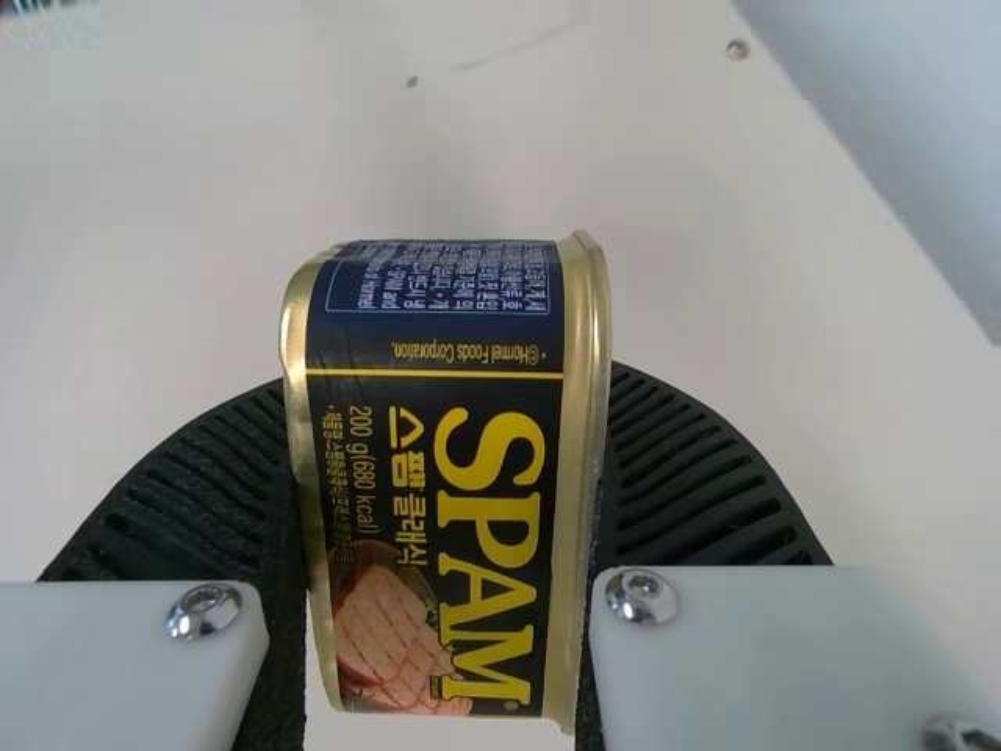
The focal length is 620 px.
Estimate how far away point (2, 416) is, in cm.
28.2
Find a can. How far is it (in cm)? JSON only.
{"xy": [438, 485], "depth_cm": 9.2}
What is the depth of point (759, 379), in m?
0.306
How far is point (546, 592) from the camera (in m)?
0.097
